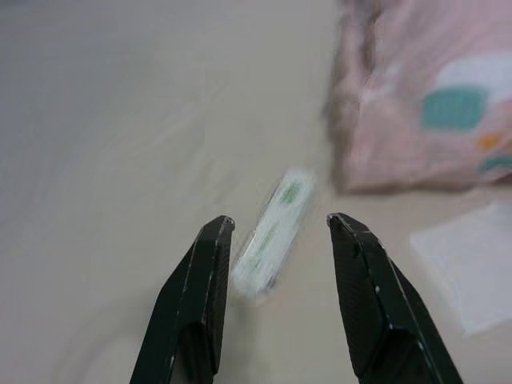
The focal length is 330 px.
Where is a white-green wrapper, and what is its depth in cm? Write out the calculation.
Pixel: (272, 232)
Edges: (257, 223), (292, 242)
Apparent span = sqrt((292 - 257)**2 + (242 - 223)**2) = 40 px
Actual span ~ 4.2 cm
Distance = focal length * actual span / apparent span = 330 * 4.2 / 40 = 34.6 cm
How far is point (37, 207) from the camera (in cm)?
41.5
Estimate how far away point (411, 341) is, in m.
0.07
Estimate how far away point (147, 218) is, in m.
0.38
